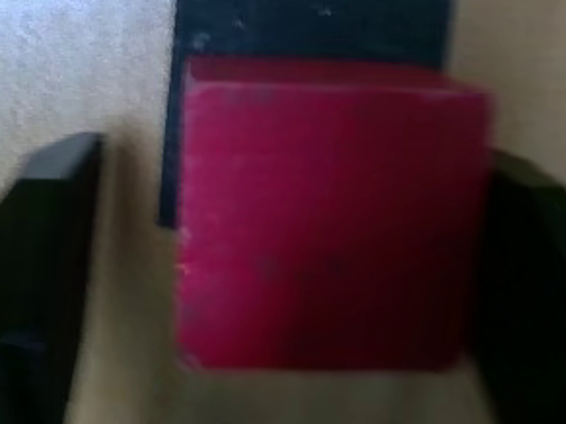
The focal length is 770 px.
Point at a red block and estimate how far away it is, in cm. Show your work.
Location: (335, 177)
Opposite edges: (179, 212), (478, 221)
Apparent size = sqrt((478 - 179)**2 + (221 - 212)**2) = 299 px
Actual size ~ 3.9 cm
Distance from the camera = focal length * actual size / apparent size = 770 * 3.9 / 299 = 10.0 cm
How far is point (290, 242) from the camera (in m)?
0.099
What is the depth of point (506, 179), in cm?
10.2
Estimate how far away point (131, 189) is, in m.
0.136
